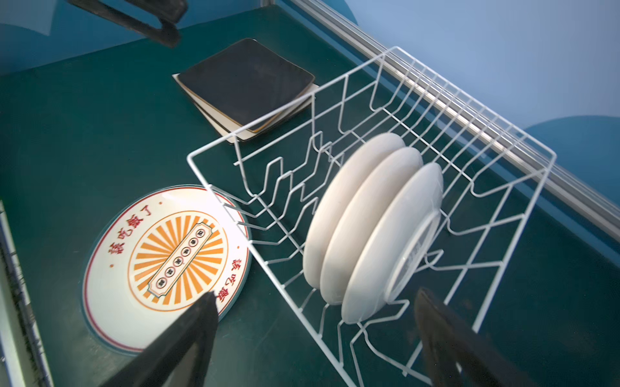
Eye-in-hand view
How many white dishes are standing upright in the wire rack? Three dishes
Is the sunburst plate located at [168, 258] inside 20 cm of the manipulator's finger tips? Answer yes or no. No
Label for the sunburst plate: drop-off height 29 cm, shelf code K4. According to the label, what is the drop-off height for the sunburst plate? The drop-off height is 29 cm.
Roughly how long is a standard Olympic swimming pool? A standard Olympic swimming pool is 50 metres long.
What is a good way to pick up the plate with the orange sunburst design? Grip it gently by the rim
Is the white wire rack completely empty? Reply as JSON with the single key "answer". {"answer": "no"}
